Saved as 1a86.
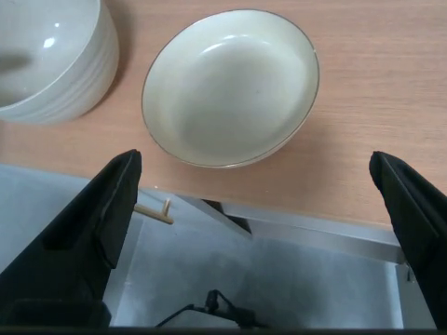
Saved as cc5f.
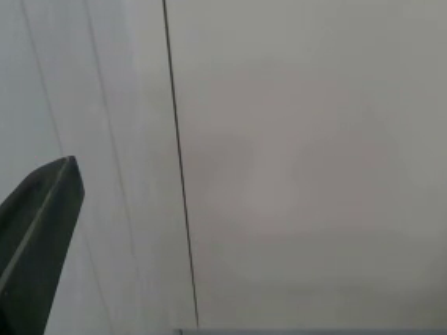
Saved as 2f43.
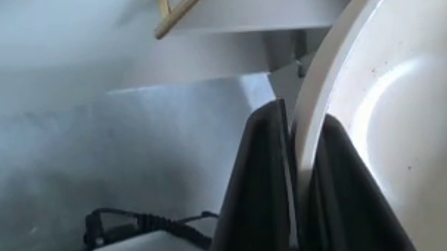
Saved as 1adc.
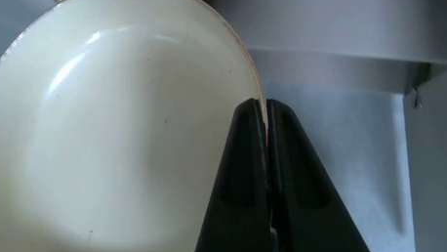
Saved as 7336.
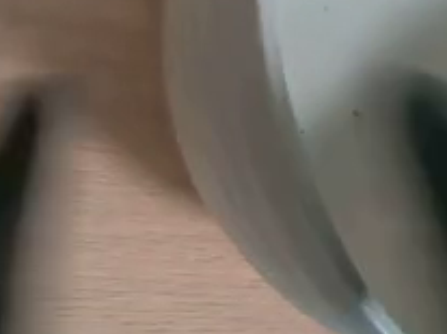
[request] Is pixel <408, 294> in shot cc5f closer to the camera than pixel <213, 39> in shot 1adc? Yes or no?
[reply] no
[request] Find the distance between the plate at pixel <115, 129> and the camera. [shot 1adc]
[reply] 185 millimetres
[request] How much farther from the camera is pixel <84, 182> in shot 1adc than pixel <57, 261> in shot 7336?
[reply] 37 millimetres
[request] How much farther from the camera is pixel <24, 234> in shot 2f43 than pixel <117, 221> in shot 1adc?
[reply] 692 millimetres
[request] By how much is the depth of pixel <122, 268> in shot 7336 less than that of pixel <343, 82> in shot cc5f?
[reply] 323 millimetres
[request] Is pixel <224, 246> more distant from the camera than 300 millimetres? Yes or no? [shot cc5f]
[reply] yes
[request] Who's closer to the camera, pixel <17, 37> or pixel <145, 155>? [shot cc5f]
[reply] pixel <17, 37>
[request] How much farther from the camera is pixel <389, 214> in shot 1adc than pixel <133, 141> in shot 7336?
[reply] 653 millimetres
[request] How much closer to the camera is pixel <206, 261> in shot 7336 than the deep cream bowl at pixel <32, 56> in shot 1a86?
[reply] 149 millimetres
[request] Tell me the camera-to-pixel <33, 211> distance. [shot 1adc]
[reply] 177 millimetres
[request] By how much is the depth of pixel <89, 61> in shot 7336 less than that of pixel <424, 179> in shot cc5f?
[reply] 396 millimetres
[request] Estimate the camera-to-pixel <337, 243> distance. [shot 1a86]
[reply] 839 millimetres
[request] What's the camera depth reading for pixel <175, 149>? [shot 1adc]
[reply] 178 millimetres
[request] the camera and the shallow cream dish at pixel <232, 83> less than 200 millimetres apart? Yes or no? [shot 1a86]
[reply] no
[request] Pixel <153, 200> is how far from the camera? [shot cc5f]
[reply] 551 millimetres
